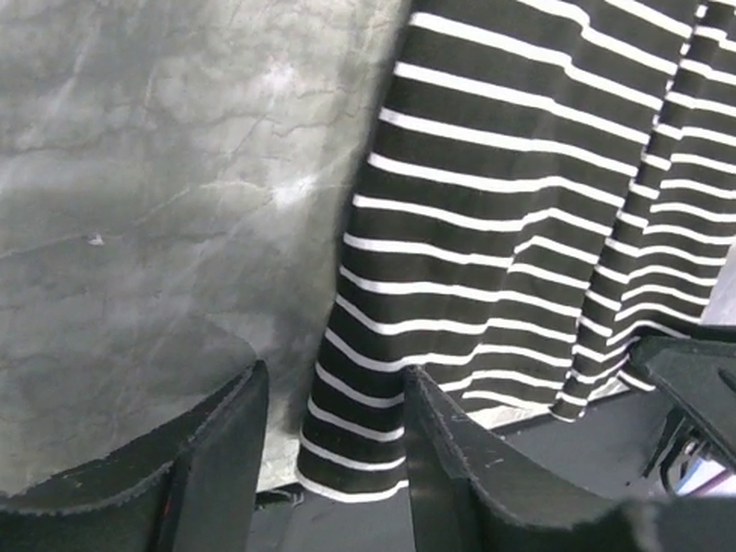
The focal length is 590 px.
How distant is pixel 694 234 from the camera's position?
239mm

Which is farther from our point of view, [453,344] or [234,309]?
[453,344]

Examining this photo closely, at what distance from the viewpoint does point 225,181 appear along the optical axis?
4.72 inches

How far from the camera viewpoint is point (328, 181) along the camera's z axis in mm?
135

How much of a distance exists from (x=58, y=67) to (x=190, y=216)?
3.6cm

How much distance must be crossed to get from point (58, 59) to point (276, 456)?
0.12 m

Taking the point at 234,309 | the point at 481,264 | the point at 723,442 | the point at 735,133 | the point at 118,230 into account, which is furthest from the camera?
the point at 723,442

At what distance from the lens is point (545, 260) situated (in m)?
0.19

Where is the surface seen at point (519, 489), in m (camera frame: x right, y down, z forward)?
(0.019, 0.027, 0.075)

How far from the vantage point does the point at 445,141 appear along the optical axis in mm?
136

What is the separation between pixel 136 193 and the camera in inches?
4.33

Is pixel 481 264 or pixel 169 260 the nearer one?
pixel 169 260

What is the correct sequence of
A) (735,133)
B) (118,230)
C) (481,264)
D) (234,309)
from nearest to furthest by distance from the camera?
(118,230) → (234,309) → (481,264) → (735,133)

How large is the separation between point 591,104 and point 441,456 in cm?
11.8

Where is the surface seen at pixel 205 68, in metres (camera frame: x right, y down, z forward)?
(-0.029, -0.037, 0.108)

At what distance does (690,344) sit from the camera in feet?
0.81

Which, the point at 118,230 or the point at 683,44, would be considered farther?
the point at 683,44

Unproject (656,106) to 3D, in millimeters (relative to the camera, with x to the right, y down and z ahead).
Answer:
(85, -50, 178)

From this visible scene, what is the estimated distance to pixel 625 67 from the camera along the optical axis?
164mm

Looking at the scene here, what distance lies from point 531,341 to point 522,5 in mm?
109

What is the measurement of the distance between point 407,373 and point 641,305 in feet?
0.48

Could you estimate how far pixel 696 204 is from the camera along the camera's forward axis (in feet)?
0.76

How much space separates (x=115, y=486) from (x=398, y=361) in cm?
9.2
